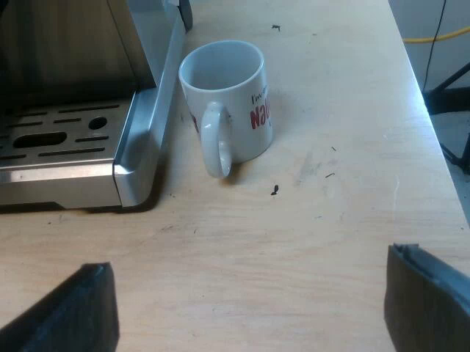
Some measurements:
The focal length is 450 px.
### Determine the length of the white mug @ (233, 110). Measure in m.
close to 0.122 m

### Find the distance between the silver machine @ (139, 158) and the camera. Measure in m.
The camera is 0.419 m from the silver machine @ (139, 158).

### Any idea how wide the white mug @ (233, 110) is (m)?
I'd put it at 0.076 m.

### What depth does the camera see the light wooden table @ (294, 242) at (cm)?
The camera is 39.5 cm from the light wooden table @ (294, 242).

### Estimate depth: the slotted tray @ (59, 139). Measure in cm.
Depth: 44.8 cm.

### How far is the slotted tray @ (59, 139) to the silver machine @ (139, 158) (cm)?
Roughly 9.3 cm in a straight line.

